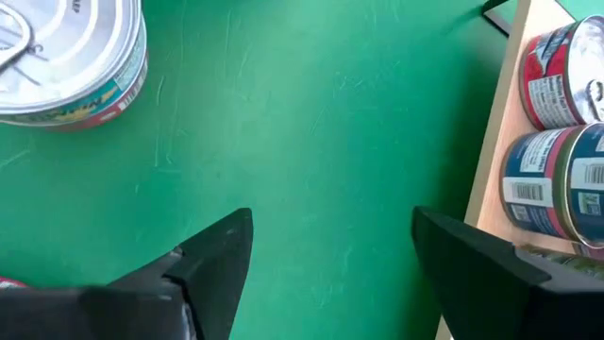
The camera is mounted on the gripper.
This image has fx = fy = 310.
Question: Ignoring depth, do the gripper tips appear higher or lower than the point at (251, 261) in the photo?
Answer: The gripper tips are higher in the photo.

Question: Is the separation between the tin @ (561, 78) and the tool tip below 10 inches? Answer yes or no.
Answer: yes

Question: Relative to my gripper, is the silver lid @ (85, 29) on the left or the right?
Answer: Left, I think.

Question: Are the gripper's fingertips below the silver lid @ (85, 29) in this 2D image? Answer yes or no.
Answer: Yes.

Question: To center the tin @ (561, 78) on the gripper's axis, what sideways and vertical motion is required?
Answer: To line the gripper up with the tin @ (561, 78) in its own frame, it should move 6.7 inches to the right and 1.6 inches up.

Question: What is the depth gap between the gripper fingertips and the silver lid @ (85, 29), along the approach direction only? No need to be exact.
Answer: 1 inch from the fingertips.

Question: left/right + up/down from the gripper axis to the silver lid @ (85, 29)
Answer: Move the gripper 3.5 inches to the left and 2.5 inches up.

